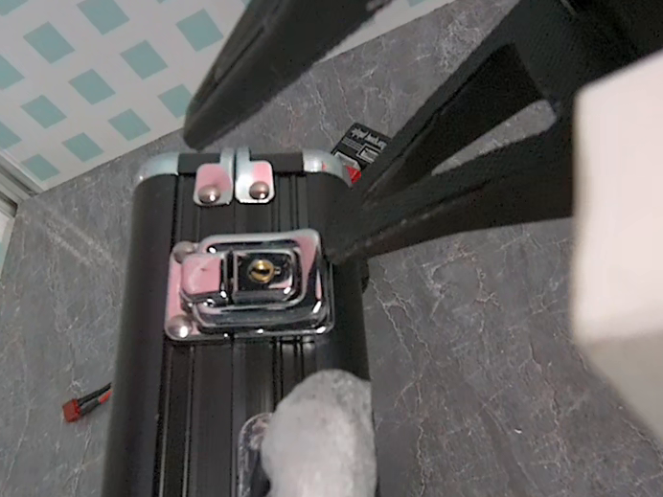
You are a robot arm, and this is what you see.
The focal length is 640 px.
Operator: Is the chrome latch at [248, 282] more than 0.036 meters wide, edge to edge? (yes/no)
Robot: no
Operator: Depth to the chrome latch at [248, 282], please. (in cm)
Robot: 15
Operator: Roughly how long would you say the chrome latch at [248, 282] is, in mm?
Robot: 40
